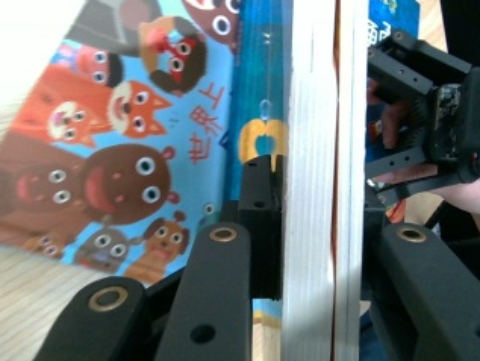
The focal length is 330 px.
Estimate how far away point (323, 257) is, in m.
0.071
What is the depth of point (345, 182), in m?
0.072
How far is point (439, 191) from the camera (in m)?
0.258
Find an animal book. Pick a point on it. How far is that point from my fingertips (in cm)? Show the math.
Where the fingertips would meet: pixel (292, 184), depth ≈ 11.2 cm
Animal book: pixel (97, 191), depth ≈ 16.4 cm
Forward = object depth − fingertip depth = 16.4 − 11.2 = 5.2 cm
Right of the fingertips ≈ -9.3 cm
Down from the fingertips ≈ 0.5 cm
Total distance = √(forward² + right² + down²) = √(5.2² + (-9.3)² + 0.5²) = 10.7 cm
